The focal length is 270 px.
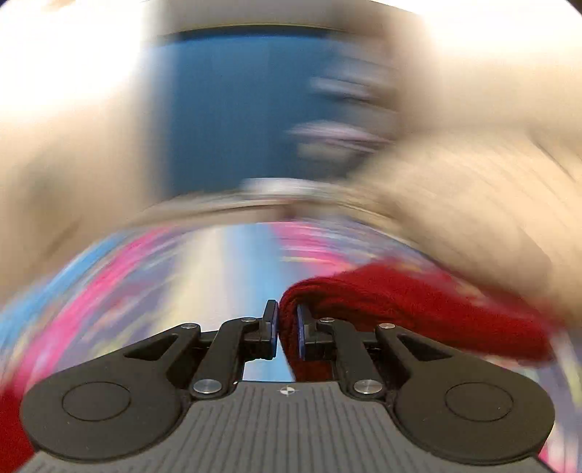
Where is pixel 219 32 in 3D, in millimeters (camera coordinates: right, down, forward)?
(-611, -1902, 1857)

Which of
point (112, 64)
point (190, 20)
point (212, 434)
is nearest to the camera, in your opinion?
point (212, 434)

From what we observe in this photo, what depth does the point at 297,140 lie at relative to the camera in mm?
2236

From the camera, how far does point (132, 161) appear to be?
1.648 meters

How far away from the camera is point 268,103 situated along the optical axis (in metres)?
2.112

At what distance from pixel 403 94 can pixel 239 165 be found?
1454mm

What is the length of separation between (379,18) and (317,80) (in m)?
0.835

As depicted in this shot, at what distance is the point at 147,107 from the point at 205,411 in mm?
2491

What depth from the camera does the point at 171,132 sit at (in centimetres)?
210.7

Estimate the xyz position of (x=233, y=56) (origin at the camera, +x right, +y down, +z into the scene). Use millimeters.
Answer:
(-478, -1649, 1956)

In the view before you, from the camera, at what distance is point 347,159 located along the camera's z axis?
201.7 cm

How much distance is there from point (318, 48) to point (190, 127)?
135.8 cm

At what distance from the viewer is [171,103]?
2.025 m

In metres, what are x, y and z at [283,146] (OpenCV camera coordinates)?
(-0.033, -0.843, 2.246)

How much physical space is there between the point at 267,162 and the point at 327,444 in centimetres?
236.8

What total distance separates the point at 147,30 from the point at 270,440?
8.370ft

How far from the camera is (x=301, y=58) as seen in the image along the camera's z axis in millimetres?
2016

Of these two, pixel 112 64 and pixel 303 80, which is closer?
pixel 112 64

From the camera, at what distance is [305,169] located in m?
2.280

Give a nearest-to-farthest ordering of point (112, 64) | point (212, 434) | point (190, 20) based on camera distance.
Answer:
point (212, 434) → point (112, 64) → point (190, 20)

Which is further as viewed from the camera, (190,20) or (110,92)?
(190,20)

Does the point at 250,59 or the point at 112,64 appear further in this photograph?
the point at 250,59

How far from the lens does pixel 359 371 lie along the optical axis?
63mm
